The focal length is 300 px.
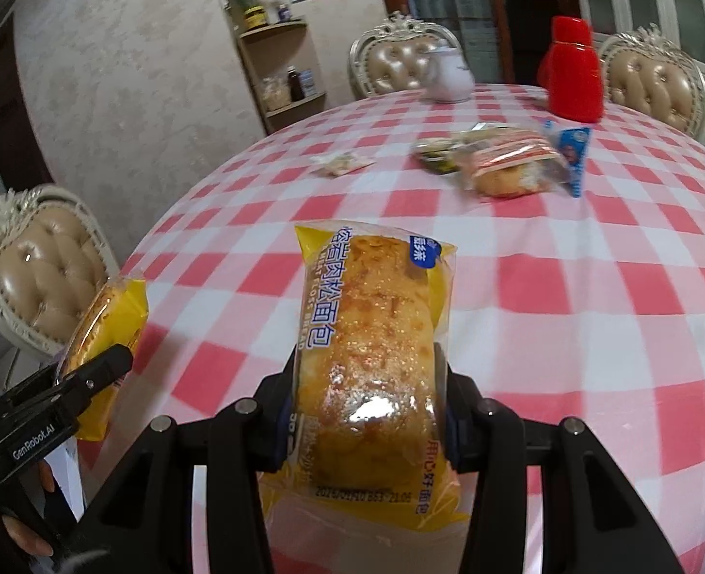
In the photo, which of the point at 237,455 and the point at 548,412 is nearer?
the point at 237,455

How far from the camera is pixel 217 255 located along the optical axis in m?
0.325

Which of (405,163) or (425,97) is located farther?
(425,97)

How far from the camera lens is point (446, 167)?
0.321m

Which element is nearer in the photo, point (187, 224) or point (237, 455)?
point (237, 455)

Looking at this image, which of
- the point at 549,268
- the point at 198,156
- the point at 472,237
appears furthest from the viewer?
the point at 198,156

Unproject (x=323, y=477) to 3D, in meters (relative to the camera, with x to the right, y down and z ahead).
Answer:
(-0.009, 0.056, 0.074)

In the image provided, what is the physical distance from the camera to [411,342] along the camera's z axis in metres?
0.093

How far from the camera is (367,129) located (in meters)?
0.539

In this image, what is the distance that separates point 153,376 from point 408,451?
23.7 cm

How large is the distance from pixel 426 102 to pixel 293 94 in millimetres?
665

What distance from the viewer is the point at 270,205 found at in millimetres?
383

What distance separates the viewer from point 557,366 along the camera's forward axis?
0.450 feet

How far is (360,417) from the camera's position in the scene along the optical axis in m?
0.080

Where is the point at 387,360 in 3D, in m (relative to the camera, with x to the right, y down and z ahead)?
(0.011, 0.023, 0.089)

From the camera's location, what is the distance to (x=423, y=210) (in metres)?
0.281

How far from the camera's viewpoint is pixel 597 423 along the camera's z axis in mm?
105

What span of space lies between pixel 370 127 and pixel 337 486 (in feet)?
1.992

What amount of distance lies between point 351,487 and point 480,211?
0.258 meters

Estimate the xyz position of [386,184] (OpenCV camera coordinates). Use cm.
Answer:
(4.0, -12.2, 34.1)

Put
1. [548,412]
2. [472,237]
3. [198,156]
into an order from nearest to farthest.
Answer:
[548,412] → [472,237] → [198,156]

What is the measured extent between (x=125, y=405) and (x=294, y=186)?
0.351m

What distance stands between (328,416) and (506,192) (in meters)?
0.265
